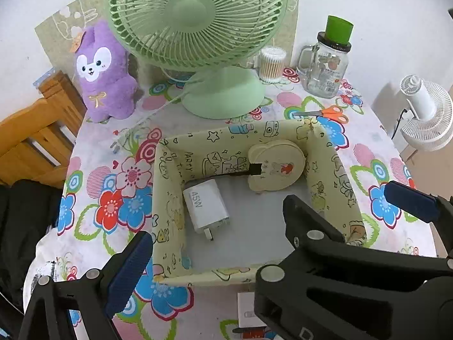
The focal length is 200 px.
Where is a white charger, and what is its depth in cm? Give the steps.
Position in the image: (204, 201)
Edges: (197, 184), (214, 229)
Size in pixels = sqrt((214 - 197)^2 + (229 - 184)^2) = 48 px
Actual size ≈ 6.1 cm
Distance from the camera = focal length * actual size / size in pixels = 200 * 6.1 / 48 = 25.4 cm
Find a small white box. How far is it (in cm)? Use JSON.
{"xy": [247, 318], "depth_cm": 18.1}
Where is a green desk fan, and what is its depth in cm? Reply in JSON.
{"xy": [186, 13], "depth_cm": 14.4}
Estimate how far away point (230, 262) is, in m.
0.228
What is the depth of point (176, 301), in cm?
21.2
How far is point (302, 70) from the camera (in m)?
0.368
